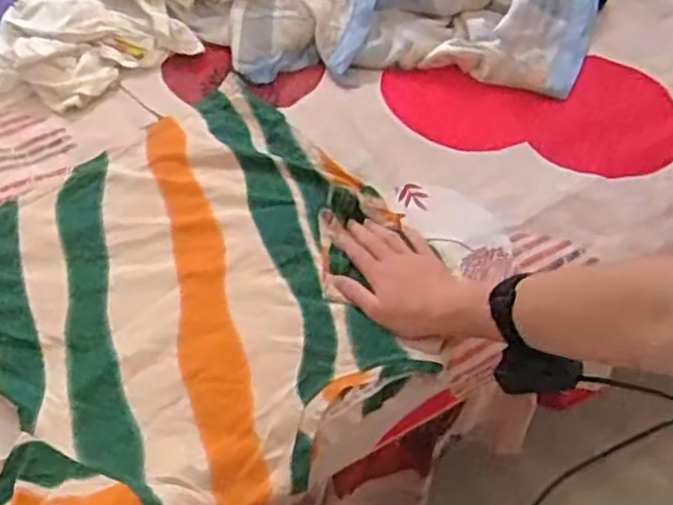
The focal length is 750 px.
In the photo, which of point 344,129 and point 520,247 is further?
point 344,129

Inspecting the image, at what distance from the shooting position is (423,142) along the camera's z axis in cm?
94.9

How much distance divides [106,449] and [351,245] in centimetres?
34.3

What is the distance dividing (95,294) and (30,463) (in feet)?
0.666

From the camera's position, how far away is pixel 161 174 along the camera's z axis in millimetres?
888

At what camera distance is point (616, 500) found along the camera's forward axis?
1122 mm

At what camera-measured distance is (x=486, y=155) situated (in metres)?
0.946

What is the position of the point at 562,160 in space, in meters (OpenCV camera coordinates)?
(0.278, -0.113, 0.948)

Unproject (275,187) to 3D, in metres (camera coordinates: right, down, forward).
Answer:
(-0.073, -0.076, 0.888)

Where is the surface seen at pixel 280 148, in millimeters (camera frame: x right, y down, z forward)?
(-69, -128, 927)

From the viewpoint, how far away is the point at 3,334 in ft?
2.406

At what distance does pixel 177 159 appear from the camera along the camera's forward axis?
902 mm

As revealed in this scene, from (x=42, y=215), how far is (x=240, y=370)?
0.311 m

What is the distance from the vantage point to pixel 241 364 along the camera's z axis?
0.720 meters

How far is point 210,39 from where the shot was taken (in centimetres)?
108.3

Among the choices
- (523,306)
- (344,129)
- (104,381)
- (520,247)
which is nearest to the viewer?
(523,306)

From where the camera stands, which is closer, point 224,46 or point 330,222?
point 330,222

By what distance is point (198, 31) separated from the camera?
1.080m

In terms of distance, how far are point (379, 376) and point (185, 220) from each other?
29.0 cm

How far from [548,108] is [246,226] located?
0.439 meters

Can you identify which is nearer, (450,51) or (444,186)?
(444,186)

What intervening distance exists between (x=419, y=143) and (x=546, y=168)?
0.155 m

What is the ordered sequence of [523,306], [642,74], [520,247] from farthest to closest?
[642,74], [520,247], [523,306]
